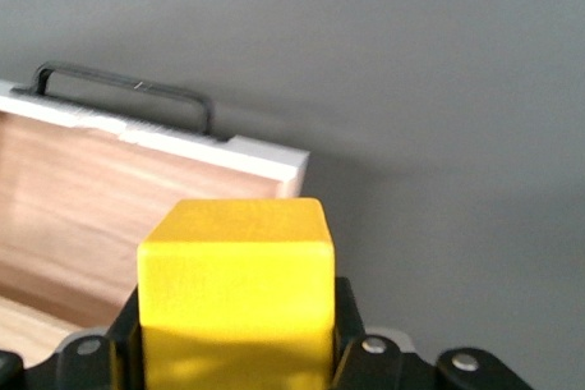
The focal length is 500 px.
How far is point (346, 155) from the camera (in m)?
0.533
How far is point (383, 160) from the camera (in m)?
0.526
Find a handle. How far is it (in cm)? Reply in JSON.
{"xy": [51, 68], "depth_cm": 43.8}
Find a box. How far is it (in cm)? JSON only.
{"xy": [51, 187], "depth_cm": 48.5}
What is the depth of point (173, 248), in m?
0.121
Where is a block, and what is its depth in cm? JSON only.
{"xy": [235, 274], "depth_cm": 12.0}
